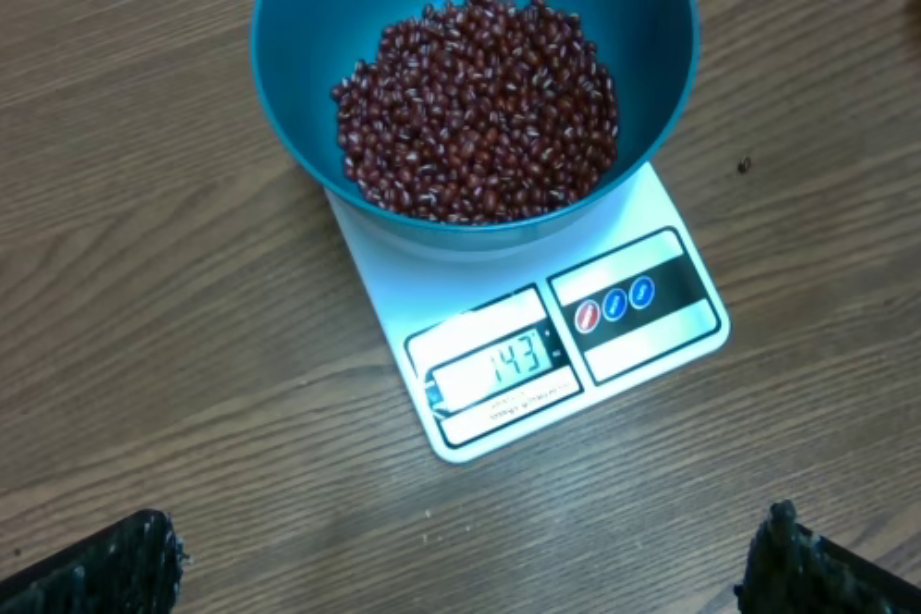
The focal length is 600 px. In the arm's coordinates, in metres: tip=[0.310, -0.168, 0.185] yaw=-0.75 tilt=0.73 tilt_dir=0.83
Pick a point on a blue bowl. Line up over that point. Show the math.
Blue bowl: pixel (315, 36)
Where the gripper would land: (474, 518)
Offset right in the picture ≈ -0.070 m
Offset up in the picture ≈ 0.200 m
Picture right, in the arm's axes = (cos(yaw), sin(yaw)) = (cos(-0.75), sin(-0.75)) = (0.732, -0.682)
Picture up, in the arm's axes = (-sin(yaw), cos(yaw)) = (0.682, 0.732)
Move = offset right × picture right + offset up × picture up = -0.070 × (0.732, -0.682) + 0.200 × (0.682, 0.732) = (0.085, 0.194) m
Target = tip + move = (0.310, -0.168) + (0.085, 0.194) = (0.395, 0.026) m
Length of the move = √(0.085² + 0.194²) = 0.212 m
Already lined up (within 0.02 m)? 0.212 ≥ 0.02, so no
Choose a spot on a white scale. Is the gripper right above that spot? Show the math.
White scale: pixel (533, 330)
Where the gripper would land: (474, 518)
Offset right in the picture ≈ 0.027 m
Offset up in the picture ≈ 0.084 m
Picture right, in the arm's axes = (cos(yaw), sin(yaw)) = (cos(-0.75), sin(-0.75)) = (0.732, -0.682)
Picture up, in the arm's axes = (-sin(yaw), cos(yaw)) = (0.682, 0.732)
Move = offset right × picture right + offset up × picture up = 0.027 × (0.732, -0.682) + 0.084 × (0.682, 0.732) = (0.077, 0.043) m
Target = tip + move = (0.310, -0.168) + (0.077, 0.043) = (0.387, -0.125) m
Length of the move = √(0.077² + 0.043²) = 0.088 m
Lined up (within 0.02 m)? 0.088 ≥ 0.02, so no
